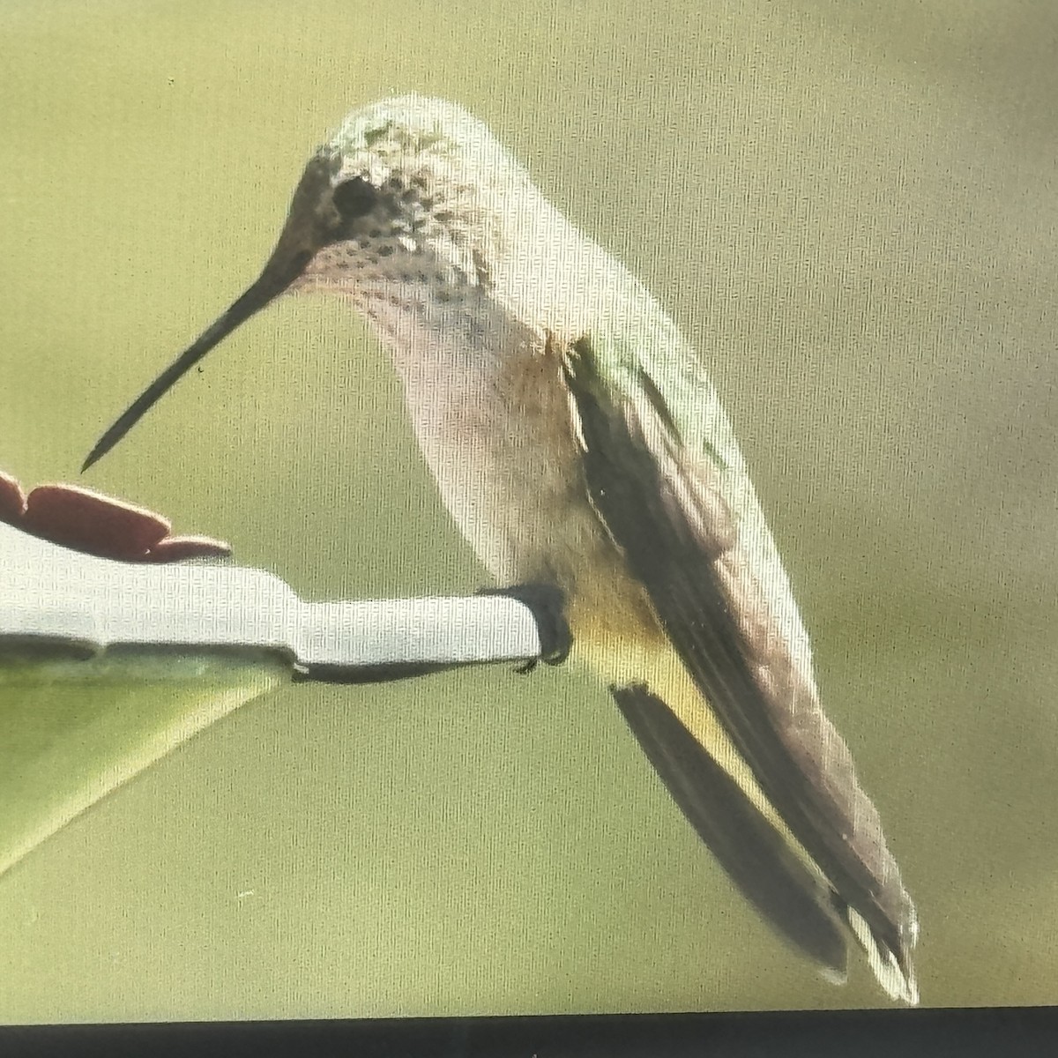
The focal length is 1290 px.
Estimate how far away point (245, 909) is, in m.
0.095
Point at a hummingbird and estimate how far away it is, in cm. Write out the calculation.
Position in the image: (598, 495)
Endpoints: (344, 121), (915, 996)
Apparent size = √((915 - 344)² + (996 - 121)²) = 1045 px
True size ≈ 7.5 cm
Distance = focal length · true size / apparent size = 1290 · 7.5 / 1045 = 9.3 cm
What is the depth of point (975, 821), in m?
0.098
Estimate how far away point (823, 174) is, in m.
0.094
